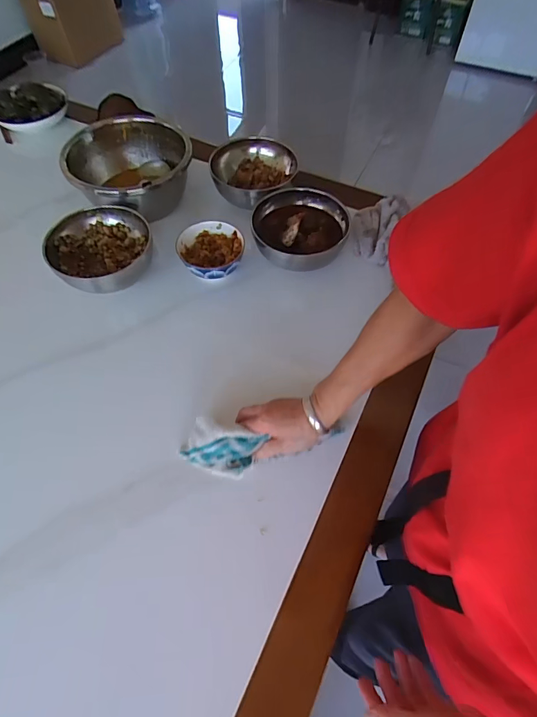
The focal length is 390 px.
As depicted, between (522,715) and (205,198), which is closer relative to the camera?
(522,715)

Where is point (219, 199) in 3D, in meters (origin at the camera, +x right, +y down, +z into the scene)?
(-0.102, -0.331, 0.843)

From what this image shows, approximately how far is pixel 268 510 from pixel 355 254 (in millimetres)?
494

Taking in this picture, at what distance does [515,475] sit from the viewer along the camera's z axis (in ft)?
0.642

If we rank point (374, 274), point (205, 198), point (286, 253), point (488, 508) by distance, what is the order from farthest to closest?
point (205, 198), point (374, 274), point (286, 253), point (488, 508)

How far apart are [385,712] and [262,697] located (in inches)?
4.93

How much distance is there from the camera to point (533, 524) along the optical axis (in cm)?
18.6

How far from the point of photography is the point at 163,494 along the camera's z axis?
504 millimetres

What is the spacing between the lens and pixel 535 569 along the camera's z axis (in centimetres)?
18.7

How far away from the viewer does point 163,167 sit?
2.855 ft

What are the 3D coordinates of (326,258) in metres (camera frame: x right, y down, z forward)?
(0.098, -0.166, 0.659)

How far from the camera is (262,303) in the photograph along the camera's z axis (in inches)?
27.43

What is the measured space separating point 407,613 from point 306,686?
1.338ft

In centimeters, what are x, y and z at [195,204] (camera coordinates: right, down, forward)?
(-15.1, -32.0, 84.0)

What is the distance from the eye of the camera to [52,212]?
2.642 ft

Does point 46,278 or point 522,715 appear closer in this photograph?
point 522,715

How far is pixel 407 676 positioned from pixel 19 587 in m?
0.451

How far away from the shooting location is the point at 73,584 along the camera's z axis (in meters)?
0.453

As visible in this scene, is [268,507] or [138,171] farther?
[138,171]

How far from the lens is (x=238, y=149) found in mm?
812

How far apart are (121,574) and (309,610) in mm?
228

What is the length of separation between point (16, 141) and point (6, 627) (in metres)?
1.041

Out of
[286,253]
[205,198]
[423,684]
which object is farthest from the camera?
[205,198]
